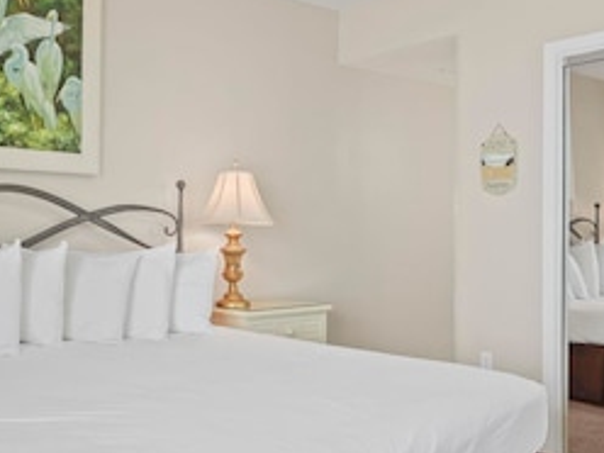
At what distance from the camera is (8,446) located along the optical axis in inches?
61.6

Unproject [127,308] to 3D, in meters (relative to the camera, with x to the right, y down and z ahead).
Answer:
(-0.82, 0.38, 3.25)

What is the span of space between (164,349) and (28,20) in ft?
5.78

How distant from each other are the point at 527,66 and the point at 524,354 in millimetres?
1560

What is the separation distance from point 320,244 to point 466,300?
1.09 metres

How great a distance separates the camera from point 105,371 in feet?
7.99

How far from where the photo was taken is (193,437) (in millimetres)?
1723

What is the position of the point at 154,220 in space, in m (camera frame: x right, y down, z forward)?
(-0.85, -0.03, 3.98)

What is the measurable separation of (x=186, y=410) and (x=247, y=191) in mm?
2224

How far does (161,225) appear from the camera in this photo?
13.2 feet

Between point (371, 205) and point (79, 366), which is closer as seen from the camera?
point (79, 366)

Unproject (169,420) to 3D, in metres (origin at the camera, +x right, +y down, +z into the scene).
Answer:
(-0.36, 0.51, 1.86)

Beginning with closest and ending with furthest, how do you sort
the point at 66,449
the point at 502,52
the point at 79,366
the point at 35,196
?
1. the point at 66,449
2. the point at 79,366
3. the point at 35,196
4. the point at 502,52

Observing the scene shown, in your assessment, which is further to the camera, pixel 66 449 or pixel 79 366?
pixel 79 366

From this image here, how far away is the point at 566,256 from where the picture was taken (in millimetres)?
3961

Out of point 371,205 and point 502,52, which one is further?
point 371,205

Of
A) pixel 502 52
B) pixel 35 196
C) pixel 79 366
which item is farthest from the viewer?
pixel 502 52

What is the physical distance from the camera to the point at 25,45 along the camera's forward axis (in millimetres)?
3375

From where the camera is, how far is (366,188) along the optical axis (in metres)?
5.34

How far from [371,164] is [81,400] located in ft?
12.0

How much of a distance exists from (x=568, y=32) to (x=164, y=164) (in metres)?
2.25

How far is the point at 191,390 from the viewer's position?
7.24 ft

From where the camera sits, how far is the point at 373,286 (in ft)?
17.5
